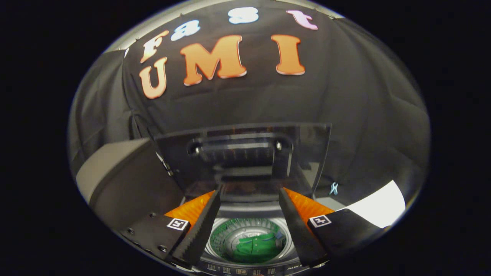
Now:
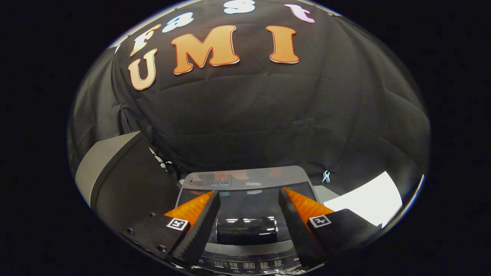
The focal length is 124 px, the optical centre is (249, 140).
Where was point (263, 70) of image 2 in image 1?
[270, 82]
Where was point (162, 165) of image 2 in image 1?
[170, 173]
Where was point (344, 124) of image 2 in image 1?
[352, 135]
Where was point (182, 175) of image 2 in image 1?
[189, 184]
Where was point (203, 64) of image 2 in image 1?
[212, 76]
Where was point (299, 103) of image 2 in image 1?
[307, 115]
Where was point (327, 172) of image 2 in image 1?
[334, 184]
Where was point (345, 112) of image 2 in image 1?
[353, 122]
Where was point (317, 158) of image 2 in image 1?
[325, 170]
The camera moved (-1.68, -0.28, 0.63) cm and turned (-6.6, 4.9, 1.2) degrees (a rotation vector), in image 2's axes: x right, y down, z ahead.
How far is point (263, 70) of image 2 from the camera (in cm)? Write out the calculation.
In image 1: (270, 82)
Lens distortion: too large to triangulate
Depth by eye: about 55.0 cm
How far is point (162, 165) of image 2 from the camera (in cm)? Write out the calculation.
In image 1: (170, 173)
Lens distortion: too large to triangulate
Depth by eye: about 106.8 cm
